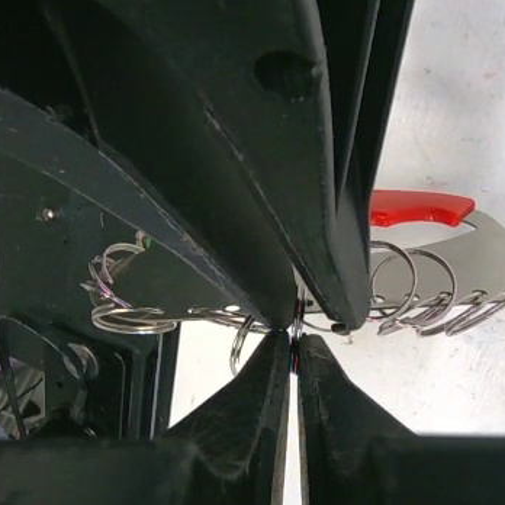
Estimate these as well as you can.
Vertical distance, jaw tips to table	15cm.
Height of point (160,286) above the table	15cm.
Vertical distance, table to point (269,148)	20cm.
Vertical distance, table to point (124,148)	20cm.
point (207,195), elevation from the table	19cm.
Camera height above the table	28cm.
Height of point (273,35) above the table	21cm.
